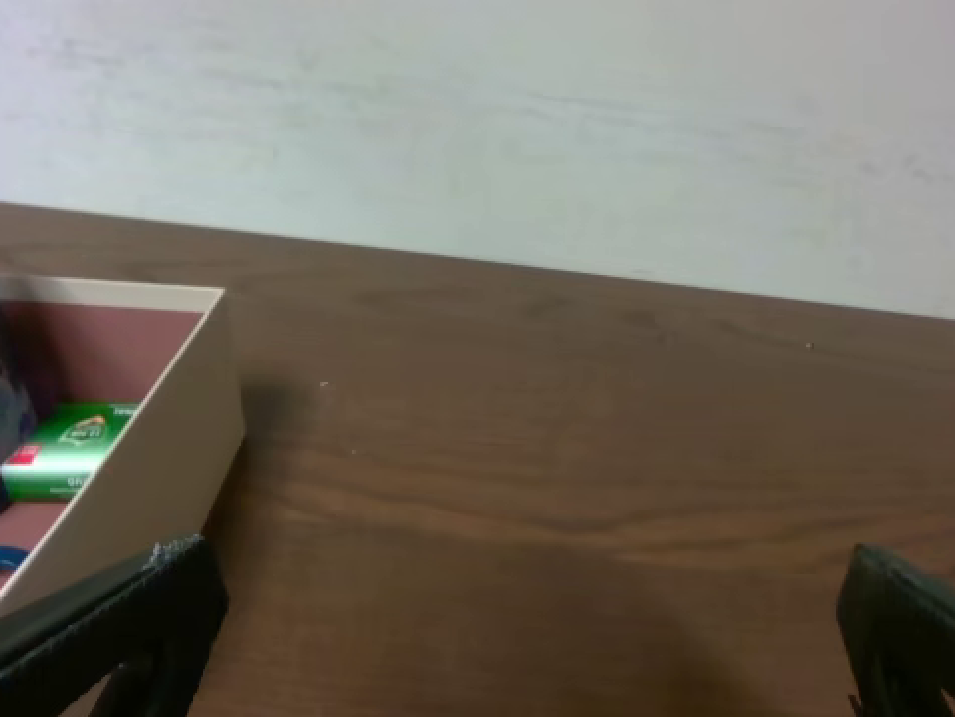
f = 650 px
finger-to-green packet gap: 0.30 m
